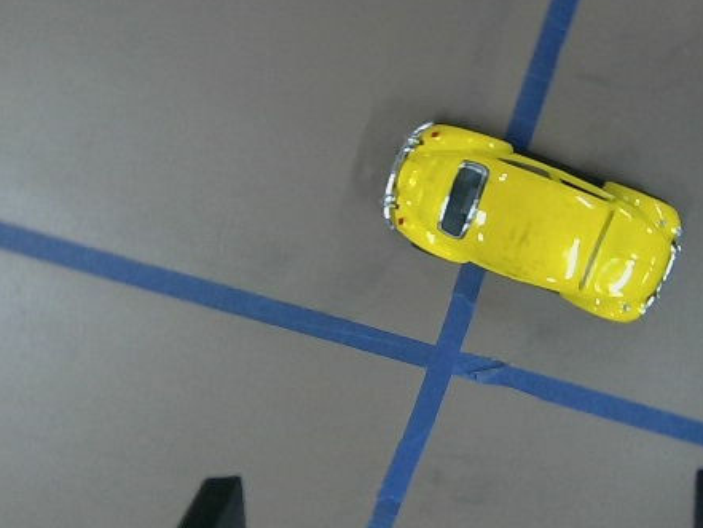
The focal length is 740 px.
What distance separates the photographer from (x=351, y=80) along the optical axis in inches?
10.43

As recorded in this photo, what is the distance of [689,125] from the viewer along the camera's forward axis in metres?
0.270

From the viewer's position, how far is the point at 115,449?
29.8cm

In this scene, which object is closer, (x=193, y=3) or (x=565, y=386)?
(x=193, y=3)

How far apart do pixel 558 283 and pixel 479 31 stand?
0.096 m

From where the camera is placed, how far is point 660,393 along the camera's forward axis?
297mm

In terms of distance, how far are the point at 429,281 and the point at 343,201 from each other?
46 mm

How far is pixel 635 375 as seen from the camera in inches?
11.61

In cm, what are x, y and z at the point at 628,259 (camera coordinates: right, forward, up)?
(9.5, 24.7, 0.1)

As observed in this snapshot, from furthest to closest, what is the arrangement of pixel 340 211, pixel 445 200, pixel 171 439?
pixel 171 439
pixel 340 211
pixel 445 200

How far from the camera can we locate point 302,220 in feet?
0.910

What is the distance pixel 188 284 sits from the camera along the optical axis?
0.926 ft

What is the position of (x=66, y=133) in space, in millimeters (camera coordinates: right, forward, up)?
(-100, 267, 46)

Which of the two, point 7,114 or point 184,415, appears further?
point 184,415

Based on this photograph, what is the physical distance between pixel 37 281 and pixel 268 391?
0.094 metres

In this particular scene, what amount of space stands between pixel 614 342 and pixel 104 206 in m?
0.202

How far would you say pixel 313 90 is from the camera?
266 mm

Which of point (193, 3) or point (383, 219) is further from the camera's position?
point (383, 219)

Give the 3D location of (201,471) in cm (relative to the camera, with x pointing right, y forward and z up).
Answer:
(-5.8, 30.1, -8.1)

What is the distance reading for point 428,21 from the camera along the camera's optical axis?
260mm

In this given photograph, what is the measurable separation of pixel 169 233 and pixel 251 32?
0.258 ft

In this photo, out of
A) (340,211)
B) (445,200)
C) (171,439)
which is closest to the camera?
(445,200)

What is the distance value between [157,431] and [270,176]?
10.9 centimetres
